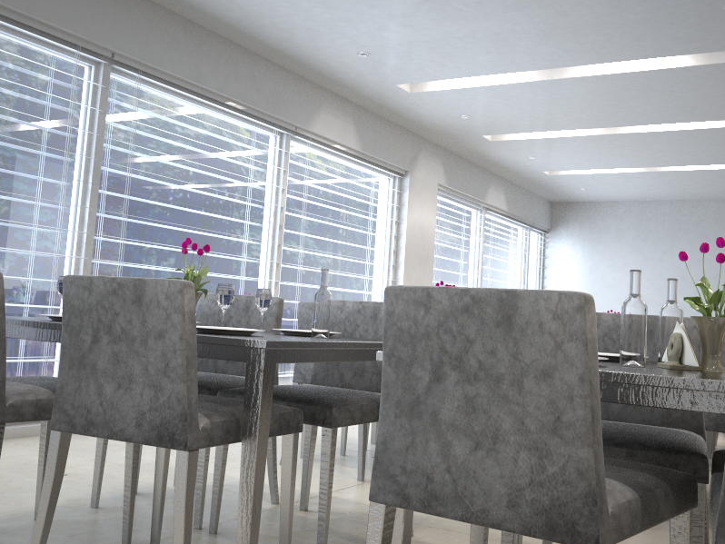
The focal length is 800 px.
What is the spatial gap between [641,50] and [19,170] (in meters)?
3.75

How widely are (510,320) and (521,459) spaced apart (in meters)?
0.22

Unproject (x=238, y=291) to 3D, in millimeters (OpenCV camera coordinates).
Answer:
(-884, 134, 5771)

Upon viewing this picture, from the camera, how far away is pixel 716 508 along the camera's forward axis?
1.29 meters

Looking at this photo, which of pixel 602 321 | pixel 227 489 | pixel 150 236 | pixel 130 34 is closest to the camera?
pixel 602 321

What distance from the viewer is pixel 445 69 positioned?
566 centimetres

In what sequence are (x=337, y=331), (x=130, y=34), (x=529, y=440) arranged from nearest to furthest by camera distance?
1. (x=529, y=440)
2. (x=337, y=331)
3. (x=130, y=34)

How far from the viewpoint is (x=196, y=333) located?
203 centimetres

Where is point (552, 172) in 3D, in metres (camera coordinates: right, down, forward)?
(2.22, -1.17, 9.27)

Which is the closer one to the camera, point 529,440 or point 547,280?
point 529,440

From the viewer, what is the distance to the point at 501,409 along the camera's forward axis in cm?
128

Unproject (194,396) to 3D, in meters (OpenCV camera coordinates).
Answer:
(-0.38, 0.28, 1.84)

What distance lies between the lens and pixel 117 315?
6.24 ft

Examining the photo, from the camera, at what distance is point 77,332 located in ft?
6.43

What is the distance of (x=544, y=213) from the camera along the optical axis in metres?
11.0

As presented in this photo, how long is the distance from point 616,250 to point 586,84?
5402 mm

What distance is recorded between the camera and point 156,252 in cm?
509

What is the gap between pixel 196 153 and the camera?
5.36 m

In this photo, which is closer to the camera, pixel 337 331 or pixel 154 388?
pixel 154 388

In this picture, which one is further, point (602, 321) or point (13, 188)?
point (13, 188)

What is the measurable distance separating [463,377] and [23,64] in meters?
3.73

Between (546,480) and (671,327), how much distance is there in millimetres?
727

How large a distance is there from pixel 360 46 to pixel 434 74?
2.37ft
